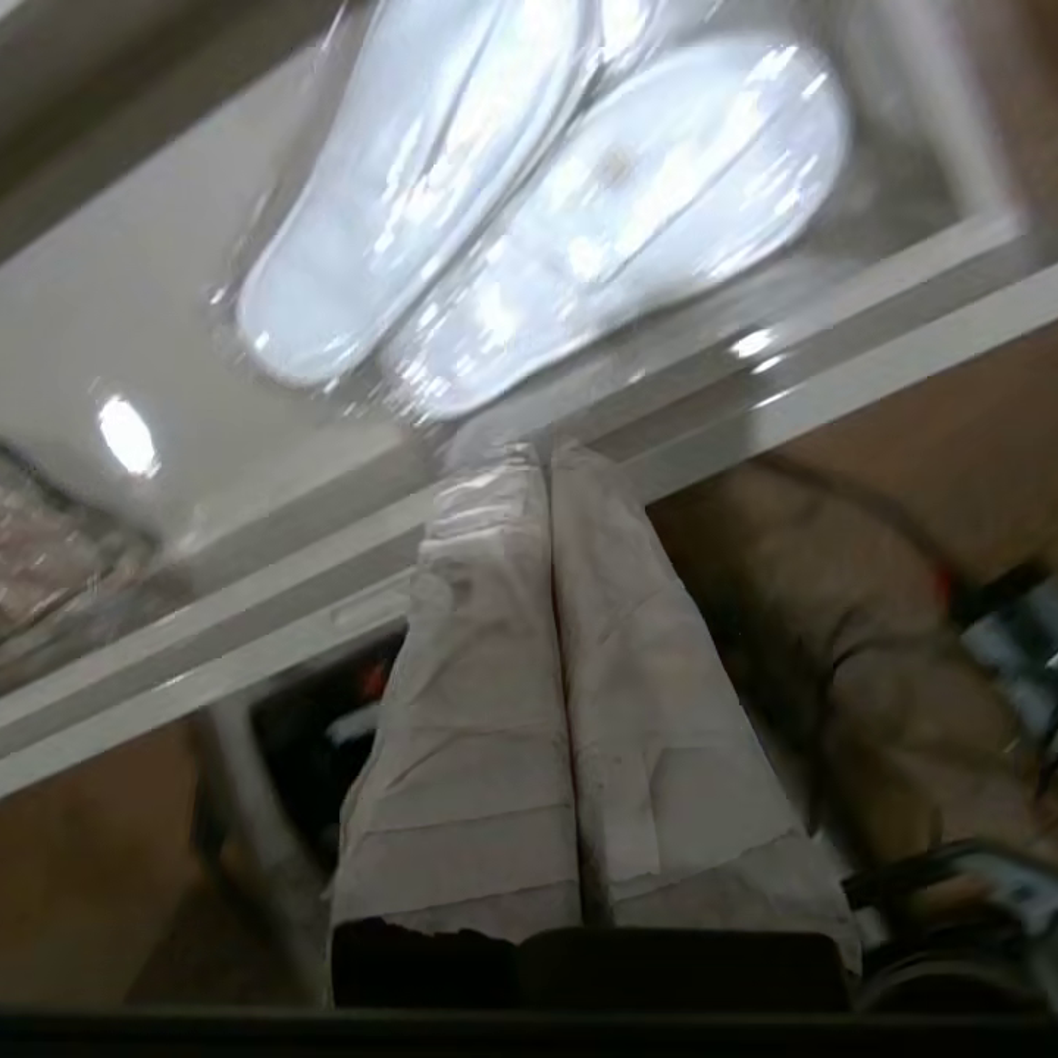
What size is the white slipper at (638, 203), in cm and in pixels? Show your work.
Actual span ≈ 26.9 cm
Opposite edges: (385, 364), (833, 80)
Apparent span = √((833 − 385)² + (364 − 80)²) = 530 px
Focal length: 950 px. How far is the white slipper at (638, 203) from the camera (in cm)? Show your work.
Depth = focal length × actual span / apparent span = 950 × 26.9 / 530 = 48.2 cm
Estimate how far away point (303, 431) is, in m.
0.601
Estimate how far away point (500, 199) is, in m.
0.503
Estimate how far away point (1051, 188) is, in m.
0.836
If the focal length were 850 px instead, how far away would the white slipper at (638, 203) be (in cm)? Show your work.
Depth = focal length × actual span / apparent span = 850 × 26.9 / 530 = 43.1 cm
